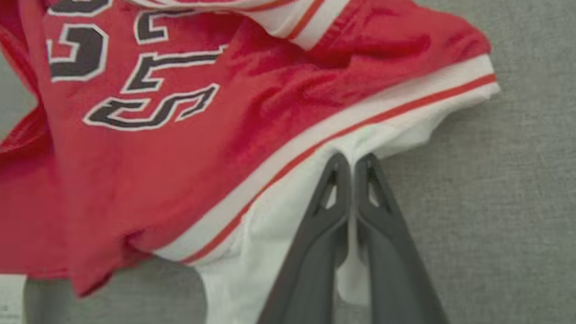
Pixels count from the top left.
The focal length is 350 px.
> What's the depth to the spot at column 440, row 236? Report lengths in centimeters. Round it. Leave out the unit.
13
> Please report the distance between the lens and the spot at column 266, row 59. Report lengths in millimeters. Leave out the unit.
182
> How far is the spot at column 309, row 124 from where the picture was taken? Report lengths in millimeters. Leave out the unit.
148
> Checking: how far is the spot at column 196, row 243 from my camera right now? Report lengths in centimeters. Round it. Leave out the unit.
15
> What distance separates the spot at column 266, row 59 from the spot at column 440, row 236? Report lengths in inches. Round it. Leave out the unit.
5
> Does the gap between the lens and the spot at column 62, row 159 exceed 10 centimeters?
Yes.
